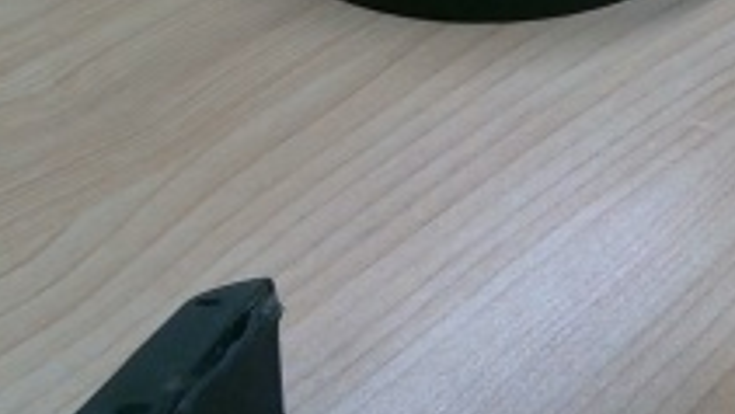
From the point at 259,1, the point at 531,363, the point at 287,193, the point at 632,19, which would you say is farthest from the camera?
the point at 259,1

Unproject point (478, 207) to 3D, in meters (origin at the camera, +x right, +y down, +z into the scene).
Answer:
(0.024, 0.000, 0.161)

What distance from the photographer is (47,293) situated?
0.159 metres

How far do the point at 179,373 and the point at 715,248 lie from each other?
11.3cm

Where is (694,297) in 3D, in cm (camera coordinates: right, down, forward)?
(6.3, 1.7, 13.9)

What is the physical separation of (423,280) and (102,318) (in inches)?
2.51

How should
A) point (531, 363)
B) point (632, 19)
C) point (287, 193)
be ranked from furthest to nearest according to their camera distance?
1. point (632, 19)
2. point (287, 193)
3. point (531, 363)

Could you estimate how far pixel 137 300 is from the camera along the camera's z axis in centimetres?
15.5

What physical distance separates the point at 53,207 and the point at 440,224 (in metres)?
0.087

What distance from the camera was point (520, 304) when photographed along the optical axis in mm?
142

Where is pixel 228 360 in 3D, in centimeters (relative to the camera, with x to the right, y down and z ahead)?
(-1.5, 1.7, 8.2)

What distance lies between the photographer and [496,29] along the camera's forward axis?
203 millimetres

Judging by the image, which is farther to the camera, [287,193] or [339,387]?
[287,193]

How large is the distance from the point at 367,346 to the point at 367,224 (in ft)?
0.100

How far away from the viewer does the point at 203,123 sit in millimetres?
190

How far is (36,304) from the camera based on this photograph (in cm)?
15.8

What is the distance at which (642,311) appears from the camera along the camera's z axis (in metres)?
0.138

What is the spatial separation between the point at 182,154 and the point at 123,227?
24 mm

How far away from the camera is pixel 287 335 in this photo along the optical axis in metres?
0.144

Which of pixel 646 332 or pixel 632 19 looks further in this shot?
pixel 632 19

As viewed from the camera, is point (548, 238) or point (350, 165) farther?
point (350, 165)

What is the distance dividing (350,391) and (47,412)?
2.18 inches

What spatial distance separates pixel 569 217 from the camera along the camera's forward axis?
6.14 inches
